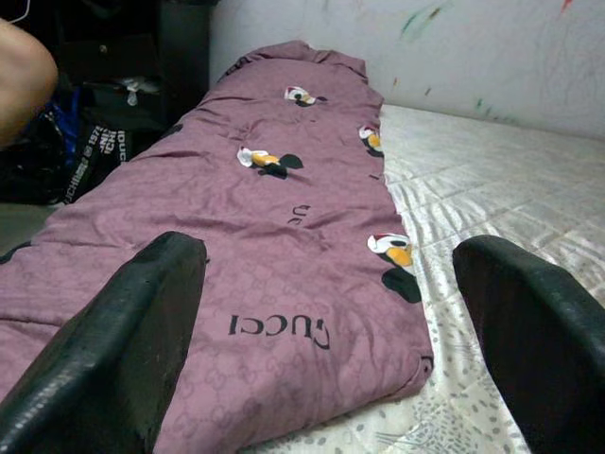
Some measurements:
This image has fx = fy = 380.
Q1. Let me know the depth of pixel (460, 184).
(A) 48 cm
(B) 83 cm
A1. (B) 83 cm

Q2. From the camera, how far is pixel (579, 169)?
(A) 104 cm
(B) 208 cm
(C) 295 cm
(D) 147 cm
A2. (A) 104 cm

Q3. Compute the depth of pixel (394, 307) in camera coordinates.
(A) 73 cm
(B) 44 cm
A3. (B) 44 cm

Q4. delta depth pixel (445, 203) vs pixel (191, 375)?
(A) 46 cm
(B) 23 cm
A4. (A) 46 cm

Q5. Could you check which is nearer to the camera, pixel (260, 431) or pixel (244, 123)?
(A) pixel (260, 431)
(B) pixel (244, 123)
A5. (A) pixel (260, 431)

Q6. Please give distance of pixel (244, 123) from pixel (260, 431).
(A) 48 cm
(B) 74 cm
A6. (B) 74 cm

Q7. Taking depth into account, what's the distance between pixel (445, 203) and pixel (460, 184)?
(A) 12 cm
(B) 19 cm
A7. (A) 12 cm

